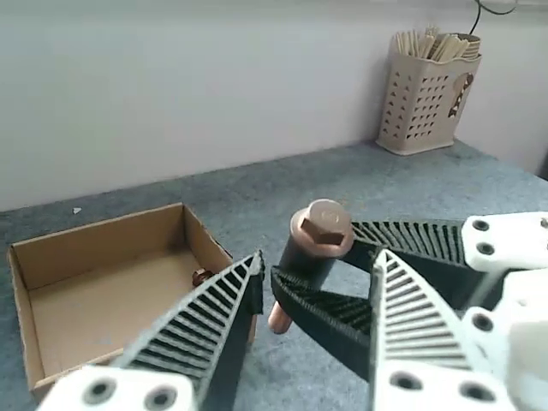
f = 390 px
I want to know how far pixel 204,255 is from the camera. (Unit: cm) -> 37.0 cm from the camera.
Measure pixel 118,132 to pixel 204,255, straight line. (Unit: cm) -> Around 21.2 cm.
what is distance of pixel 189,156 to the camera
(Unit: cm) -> About 54.5 cm from the camera.
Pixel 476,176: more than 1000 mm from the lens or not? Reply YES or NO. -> NO
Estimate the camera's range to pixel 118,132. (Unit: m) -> About 0.474 m.
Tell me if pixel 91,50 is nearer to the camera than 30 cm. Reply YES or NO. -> NO
